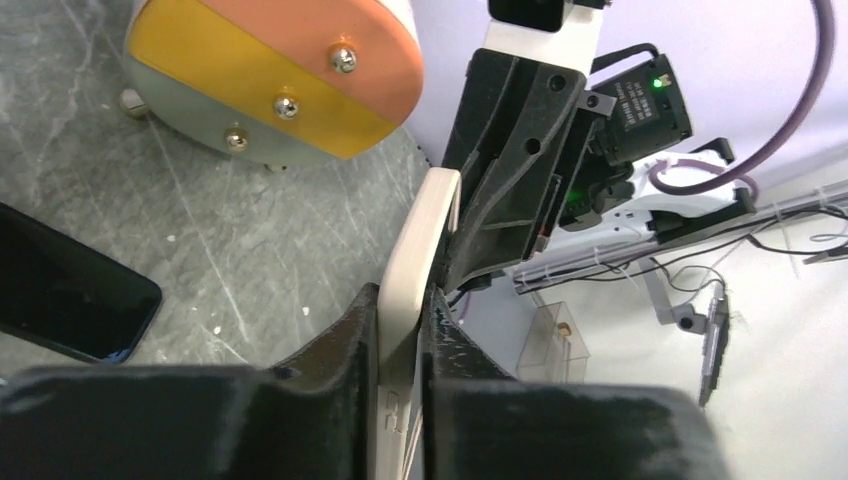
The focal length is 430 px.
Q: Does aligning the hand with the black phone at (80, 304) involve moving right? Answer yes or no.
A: no
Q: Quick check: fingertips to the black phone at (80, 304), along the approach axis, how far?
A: 3.2 inches
